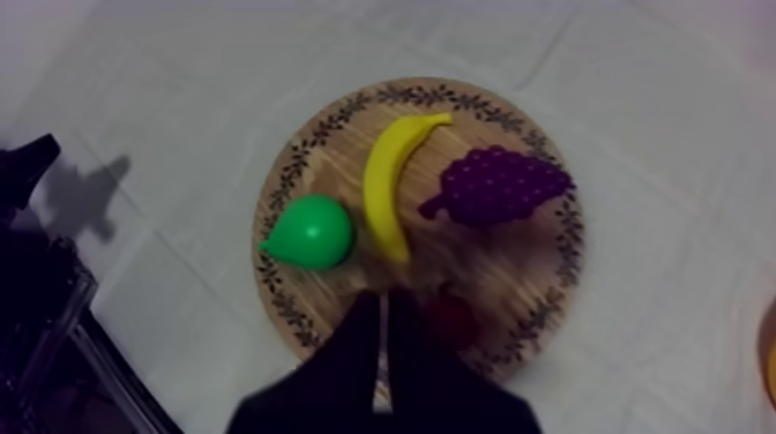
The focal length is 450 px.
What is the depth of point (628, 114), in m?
0.40
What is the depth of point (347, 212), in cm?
39.4
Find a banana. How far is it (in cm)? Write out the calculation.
Position in the image: (405, 133)
Edges: (377, 245), (416, 116)
Size in the image = sqrt((416 - 377)^2 + (245 - 116)^2) = 135 px
Physical size ≈ 12.4 cm
Distance = focal length * physical size / size in the image = 450 * 12.4 / 135 = 41.3 cm
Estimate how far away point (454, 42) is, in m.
0.45
